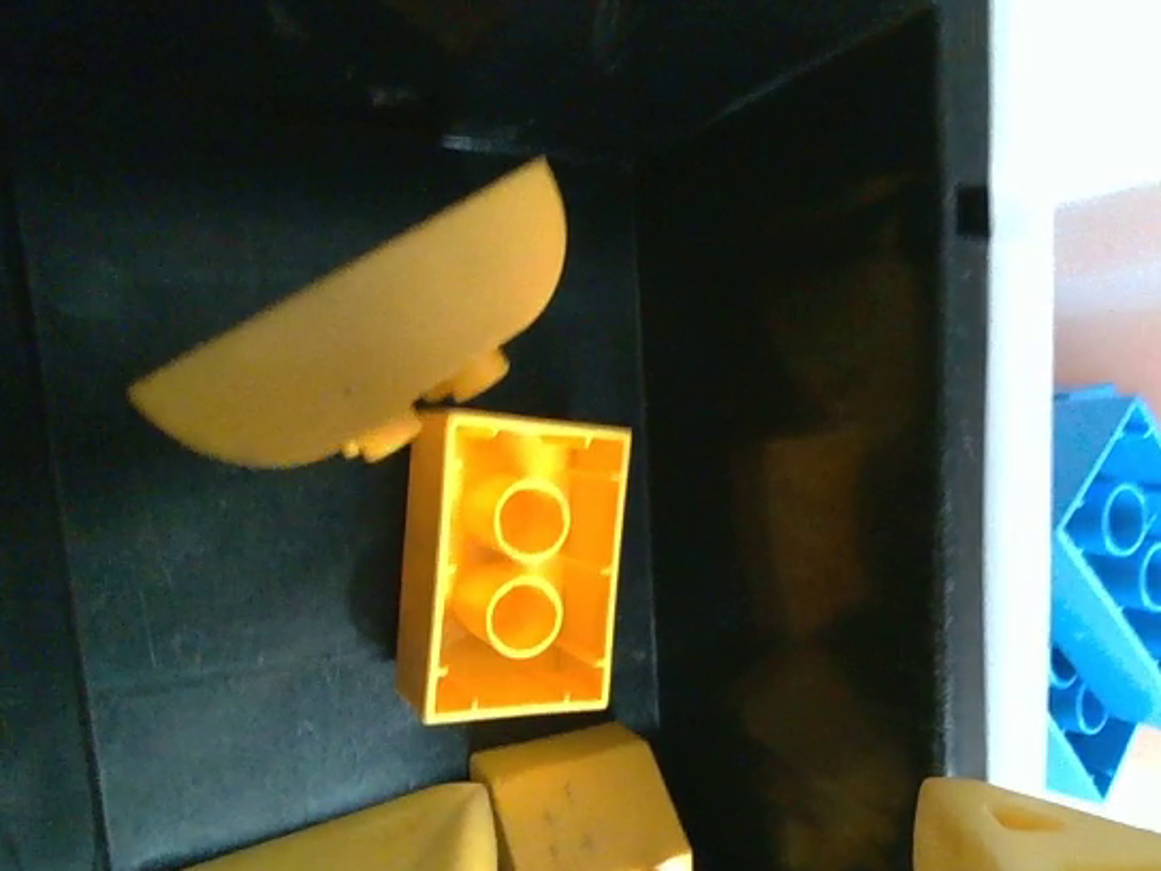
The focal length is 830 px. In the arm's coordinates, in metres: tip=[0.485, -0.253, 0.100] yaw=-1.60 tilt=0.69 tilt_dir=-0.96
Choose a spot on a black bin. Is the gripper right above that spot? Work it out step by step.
Black bin: at (216, 643)
Where the gripper would land: (525, 704)
Offset right in the image ≈ -0.043 m
Offset up in the image ≈ 0.013 m
Image right, in the arm's axes = (cos(yaw), sin(yaw)) = (cos(-1.60), sin(-1.60)) = (-0.029, -1.000)
Image up, in the arm's axes = (-sin(yaw), cos(yaw)) = (1.000, -0.029)
Move = offset right × image right + offset up × image up = -0.043 × (-0.029, -1.000) + 0.013 × (1.000, -0.029) = (0.014, 0.043) m
New position = tip + move = (0.485, -0.253) + (0.014, 0.043) = (0.499, -0.210) m
Length of the move = √(0.014² + 0.043²) = 0.045 m
Lined up (within 0.02 m)? 0.045 ≥ 0.02, so no
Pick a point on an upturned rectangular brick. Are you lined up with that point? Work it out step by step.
Upturned rectangular brick: at (521, 564)
Where the gripper would land: (525, 704)
Offset right in the image ≈ 0.000 m
Offset up in the image ≈ 0.024 m
Image right, in the arm's axes = (cos(yaw), sin(yaw)) = (cos(-1.60), sin(-1.60)) = (-0.029, -1.000)
Image up, in the arm's axes = (-sin(yaw), cos(yaw)) = (1.000, -0.029)
Move = offset right × image right + offset up × image up = 0.000 × (-0.029, -1.000) + 0.024 × (1.000, -0.029) = (0.024, -0.001) m
New position = tip + move = (0.485, -0.253) + (0.024, -0.001) = (0.509, -0.254) m
Length of the move = √(0.024² + (-0.001)²) = 0.024 m
Lined up (within 0.02 m)? 0.024 ≥ 0.02, so no
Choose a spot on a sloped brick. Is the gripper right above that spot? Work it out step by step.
Sloped brick: at (581, 844)
Where the gripper would land: (525, 704)
Offset right in the image ≈ 0.009 m
Offset up in the image ≈ -0.025 m
Image right, in the arm's axes = (cos(yaw), sin(yaw)) = (cos(-1.60), sin(-1.60)) = (-0.029, -1.000)
Image up, in the arm's axes = (-sin(yaw), cos(yaw)) = (1.000, -0.029)
Move = offset right × image right + offset up × image up = 0.009 × (-0.029, -1.000) + (-0.025) × (1.000, -0.029) = (-0.025, -0.008) m
New position = tip + move = (0.485, -0.253) + (-0.025, -0.008) = (0.460, -0.261) m
Length of the move = √((-0.025)² + (-0.008)²) = 0.026 m
Lined up (within 0.02 m)? 0.026 ≥ 0.02, so no
